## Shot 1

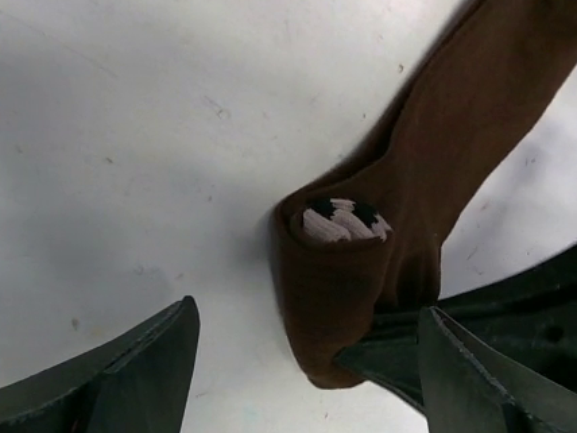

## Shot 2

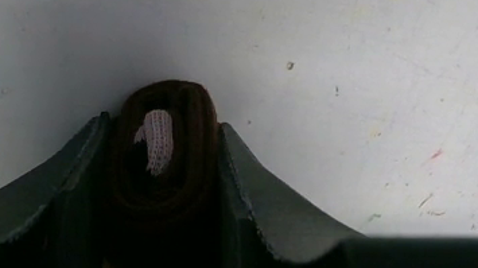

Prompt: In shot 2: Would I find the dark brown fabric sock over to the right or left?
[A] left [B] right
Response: A

